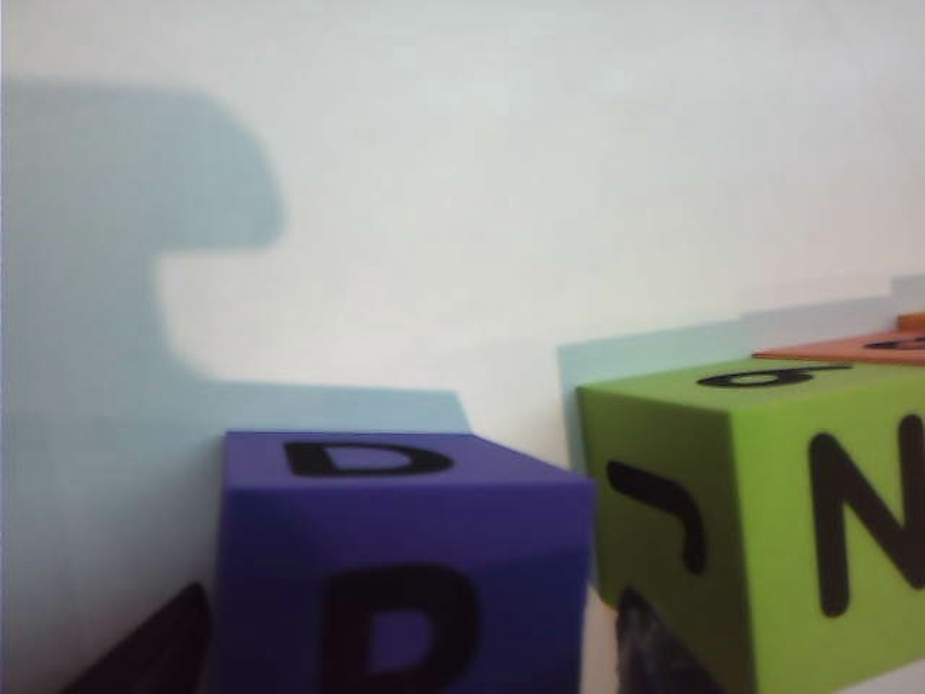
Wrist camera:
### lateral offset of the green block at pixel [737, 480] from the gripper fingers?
right by 50 millimetres

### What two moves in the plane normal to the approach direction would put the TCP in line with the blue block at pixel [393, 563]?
left by 1 millimetre / up by 14 millimetres

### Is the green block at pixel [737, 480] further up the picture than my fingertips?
yes

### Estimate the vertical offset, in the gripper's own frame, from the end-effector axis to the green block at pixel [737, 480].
up by 11 millimetres

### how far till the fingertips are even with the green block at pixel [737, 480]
around 16 millimetres

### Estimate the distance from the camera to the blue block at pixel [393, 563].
around 84 millimetres

